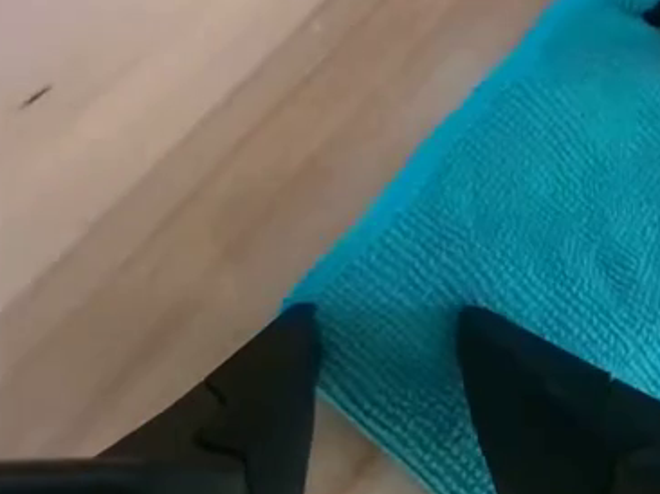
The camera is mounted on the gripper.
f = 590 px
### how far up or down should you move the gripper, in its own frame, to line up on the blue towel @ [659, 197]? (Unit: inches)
up 0.8 in

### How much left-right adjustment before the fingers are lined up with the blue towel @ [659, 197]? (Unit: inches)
right 2.1 in

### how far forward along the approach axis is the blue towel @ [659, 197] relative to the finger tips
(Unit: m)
0.017 m

